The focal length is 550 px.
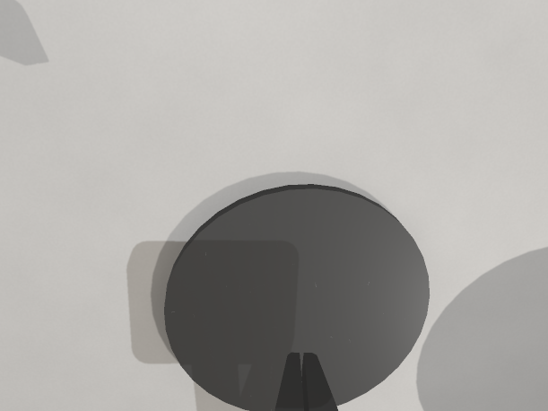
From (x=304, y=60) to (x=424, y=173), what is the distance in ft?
0.17

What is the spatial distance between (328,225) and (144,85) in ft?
0.23

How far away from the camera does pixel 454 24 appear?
0.16m

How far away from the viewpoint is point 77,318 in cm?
18.0

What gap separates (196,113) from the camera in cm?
15.8

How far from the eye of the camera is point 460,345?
20.6 cm

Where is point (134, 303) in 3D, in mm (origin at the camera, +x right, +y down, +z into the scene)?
(-47, 33, 181)

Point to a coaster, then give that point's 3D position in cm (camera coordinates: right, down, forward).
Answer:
(295, 294), at (0.7, 3.0, 18.3)

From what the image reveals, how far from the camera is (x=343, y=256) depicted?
0.588 feet

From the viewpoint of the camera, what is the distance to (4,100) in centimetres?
14.9

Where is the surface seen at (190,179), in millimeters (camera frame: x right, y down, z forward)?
(-26, -8, 166)

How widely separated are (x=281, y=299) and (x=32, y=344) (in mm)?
86

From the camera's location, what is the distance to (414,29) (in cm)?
15.7

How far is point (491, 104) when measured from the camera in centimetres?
16.9
